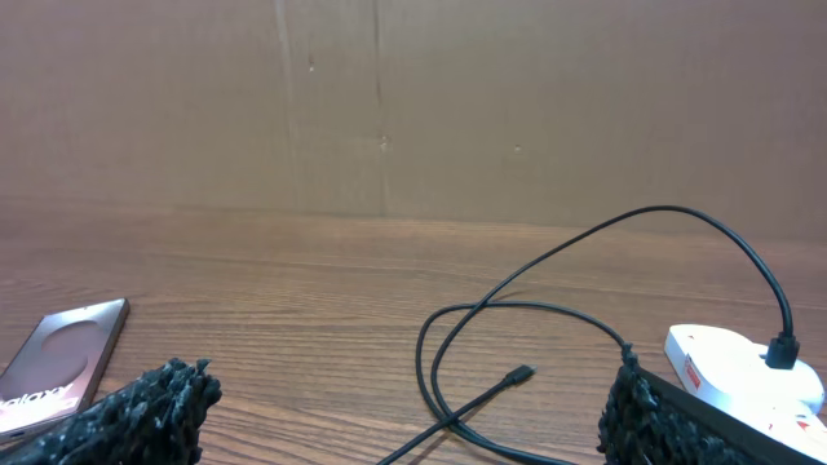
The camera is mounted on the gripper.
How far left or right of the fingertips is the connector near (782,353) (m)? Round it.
Right 0.23 meters

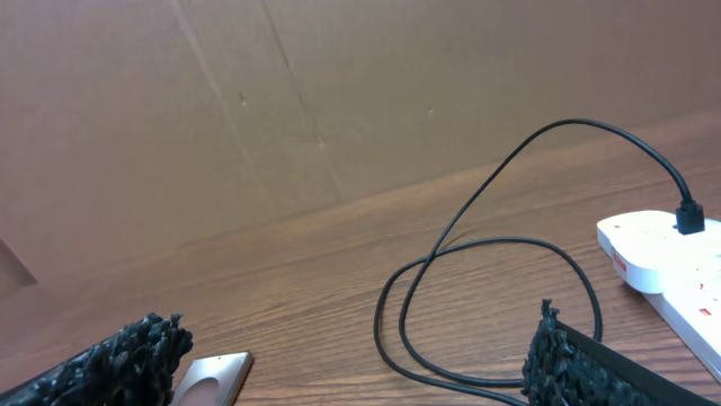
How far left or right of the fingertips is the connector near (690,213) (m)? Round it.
Right 0.23 meters

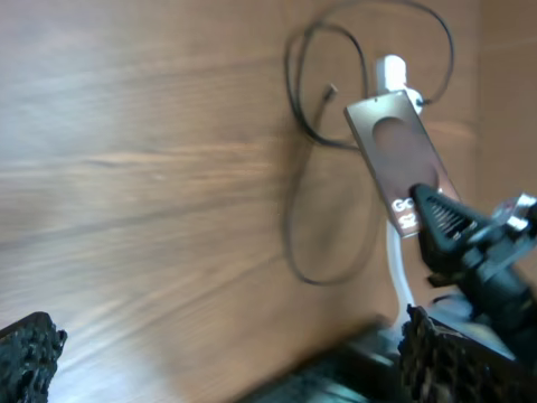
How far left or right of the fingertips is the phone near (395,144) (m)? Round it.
Right 0.18 meters

